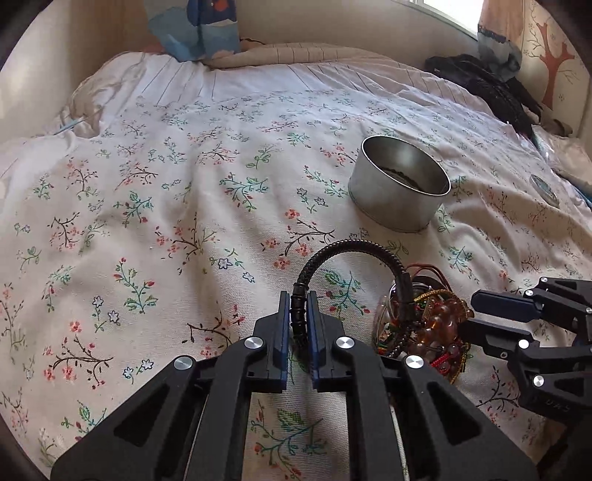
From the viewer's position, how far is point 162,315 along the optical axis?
13.7 centimetres

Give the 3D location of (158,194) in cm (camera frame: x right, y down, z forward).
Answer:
(-14.7, -5.0, 21.2)

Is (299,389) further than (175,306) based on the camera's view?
No

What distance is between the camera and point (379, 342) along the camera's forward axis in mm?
126

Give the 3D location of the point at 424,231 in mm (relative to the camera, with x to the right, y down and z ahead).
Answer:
(132, -10, 205)

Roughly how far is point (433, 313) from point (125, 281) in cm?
22.5

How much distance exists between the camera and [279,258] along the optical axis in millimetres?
164

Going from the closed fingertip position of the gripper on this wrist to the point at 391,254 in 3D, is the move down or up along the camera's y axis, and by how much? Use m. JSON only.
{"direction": "up", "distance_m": 0.027}

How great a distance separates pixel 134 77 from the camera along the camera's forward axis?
0.372 metres

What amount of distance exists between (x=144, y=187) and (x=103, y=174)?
0.112 meters

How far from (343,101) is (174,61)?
1.881 ft

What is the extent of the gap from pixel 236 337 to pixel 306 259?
0.074 meters

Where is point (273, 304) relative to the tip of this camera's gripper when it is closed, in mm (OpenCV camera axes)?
(-13, 4, 6)

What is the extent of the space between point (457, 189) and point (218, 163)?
28.1cm

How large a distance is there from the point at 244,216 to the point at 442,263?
0.601 ft

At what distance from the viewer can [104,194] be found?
0.679 feet

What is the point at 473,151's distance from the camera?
0.949 feet

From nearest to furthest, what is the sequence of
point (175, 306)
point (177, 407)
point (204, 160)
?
point (177, 407) < point (175, 306) < point (204, 160)

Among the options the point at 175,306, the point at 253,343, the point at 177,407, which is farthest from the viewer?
the point at 175,306

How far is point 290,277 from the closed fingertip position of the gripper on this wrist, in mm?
28

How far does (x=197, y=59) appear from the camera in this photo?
1.868ft

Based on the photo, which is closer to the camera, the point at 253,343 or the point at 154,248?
the point at 253,343

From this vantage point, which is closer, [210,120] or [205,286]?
[205,286]

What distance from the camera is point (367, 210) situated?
204mm

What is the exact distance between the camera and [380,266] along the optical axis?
17.3cm

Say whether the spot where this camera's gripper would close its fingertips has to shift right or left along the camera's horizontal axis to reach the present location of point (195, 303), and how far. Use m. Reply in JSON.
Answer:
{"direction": "left", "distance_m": 0.070}

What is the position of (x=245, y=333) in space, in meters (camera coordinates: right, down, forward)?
(-0.025, 0.049, 0.112)
